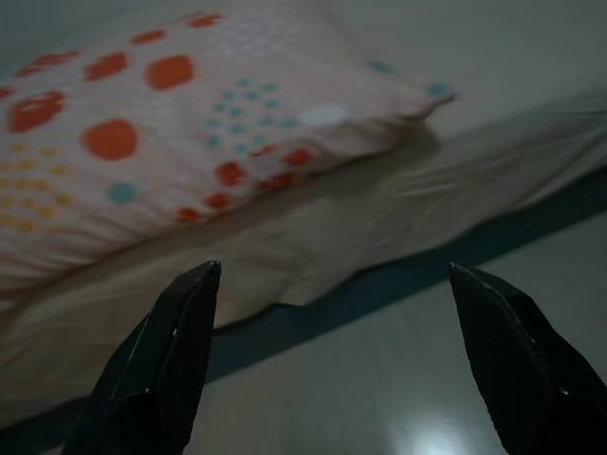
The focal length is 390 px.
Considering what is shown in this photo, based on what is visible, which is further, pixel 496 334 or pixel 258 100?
pixel 258 100

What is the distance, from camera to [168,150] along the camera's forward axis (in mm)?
436

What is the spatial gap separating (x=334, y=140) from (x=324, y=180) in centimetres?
6.2

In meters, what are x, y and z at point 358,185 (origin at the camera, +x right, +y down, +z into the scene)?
(0.067, -0.050, 0.494)

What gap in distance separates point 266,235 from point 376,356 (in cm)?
42.5

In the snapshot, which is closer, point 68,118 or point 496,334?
point 496,334

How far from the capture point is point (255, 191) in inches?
16.95

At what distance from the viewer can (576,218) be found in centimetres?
80.9

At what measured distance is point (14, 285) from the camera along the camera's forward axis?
45.2 cm

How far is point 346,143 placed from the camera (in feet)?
1.39

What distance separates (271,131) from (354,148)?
0.09 meters

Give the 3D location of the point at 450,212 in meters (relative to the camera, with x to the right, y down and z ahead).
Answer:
(0.220, -0.018, 0.589)

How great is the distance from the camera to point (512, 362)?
3.14 inches

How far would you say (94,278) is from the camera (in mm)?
480

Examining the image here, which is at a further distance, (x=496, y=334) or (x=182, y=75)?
(x=182, y=75)

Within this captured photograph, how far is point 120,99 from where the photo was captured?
18.74 inches

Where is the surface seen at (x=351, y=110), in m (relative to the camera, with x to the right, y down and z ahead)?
(0.050, -0.127, 0.430)

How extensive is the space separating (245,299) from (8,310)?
0.31 metres

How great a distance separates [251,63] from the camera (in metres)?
0.48

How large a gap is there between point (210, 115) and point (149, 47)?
181 millimetres

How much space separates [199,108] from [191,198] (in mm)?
111
